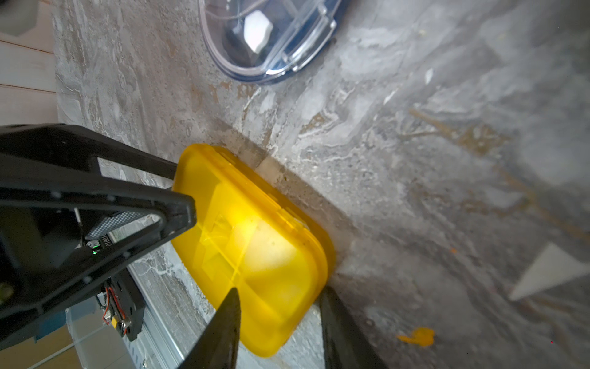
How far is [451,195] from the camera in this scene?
6.7cm

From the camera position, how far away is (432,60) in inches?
2.59

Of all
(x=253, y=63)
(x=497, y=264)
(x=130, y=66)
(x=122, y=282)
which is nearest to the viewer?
(x=497, y=264)

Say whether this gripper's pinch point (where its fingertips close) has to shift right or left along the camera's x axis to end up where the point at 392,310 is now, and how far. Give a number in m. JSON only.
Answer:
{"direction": "right", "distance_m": 0.043}

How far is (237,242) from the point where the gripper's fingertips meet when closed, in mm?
33

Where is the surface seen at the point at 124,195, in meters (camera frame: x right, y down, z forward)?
(-0.067, 0.005, 0.088)

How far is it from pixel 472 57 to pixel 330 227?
71 mm

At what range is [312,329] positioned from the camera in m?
0.105

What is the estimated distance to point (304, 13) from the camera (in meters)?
0.069

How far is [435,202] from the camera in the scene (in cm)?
7.0

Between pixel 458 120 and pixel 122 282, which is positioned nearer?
pixel 458 120

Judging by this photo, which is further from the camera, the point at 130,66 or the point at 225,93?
the point at 130,66

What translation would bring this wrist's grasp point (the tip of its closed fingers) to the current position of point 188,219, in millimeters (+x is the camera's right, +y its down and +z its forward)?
(-49, -33, 9)

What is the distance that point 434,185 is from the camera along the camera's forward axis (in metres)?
0.069

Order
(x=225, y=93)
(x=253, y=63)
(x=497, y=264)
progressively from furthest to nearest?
(x=225, y=93)
(x=253, y=63)
(x=497, y=264)

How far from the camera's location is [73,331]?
0.547m

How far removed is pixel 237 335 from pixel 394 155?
91 millimetres

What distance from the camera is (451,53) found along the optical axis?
63 millimetres

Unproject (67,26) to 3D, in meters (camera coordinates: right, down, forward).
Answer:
(-0.283, -0.190, 0.269)

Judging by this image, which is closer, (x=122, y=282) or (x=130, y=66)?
(x=130, y=66)

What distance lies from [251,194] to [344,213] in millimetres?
42

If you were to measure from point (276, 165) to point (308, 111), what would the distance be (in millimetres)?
29

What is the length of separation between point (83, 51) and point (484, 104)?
375 millimetres

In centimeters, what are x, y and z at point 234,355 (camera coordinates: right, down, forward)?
(-1.9, 6.6, 8.4)

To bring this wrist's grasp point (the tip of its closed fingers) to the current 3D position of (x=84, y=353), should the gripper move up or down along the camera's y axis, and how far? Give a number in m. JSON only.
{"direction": "down", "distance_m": 0.339}

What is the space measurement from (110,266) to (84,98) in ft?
0.940

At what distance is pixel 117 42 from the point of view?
0.191m
